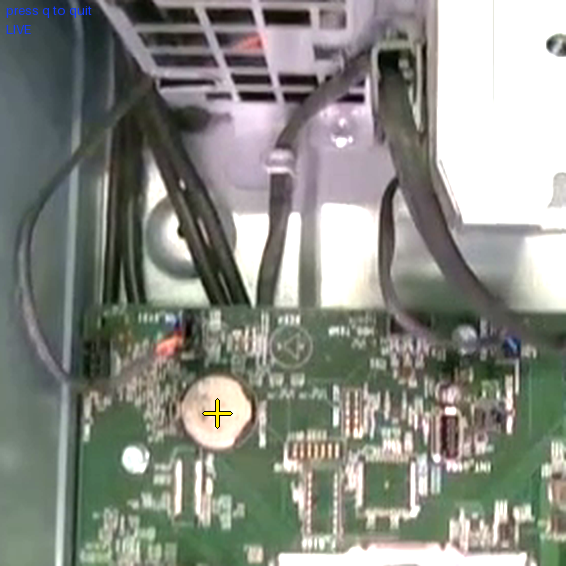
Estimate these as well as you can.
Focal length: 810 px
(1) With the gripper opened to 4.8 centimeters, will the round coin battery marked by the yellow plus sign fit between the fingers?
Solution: Yep
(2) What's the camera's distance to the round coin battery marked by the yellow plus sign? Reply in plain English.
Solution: Estimated at 22.8 centimeters.
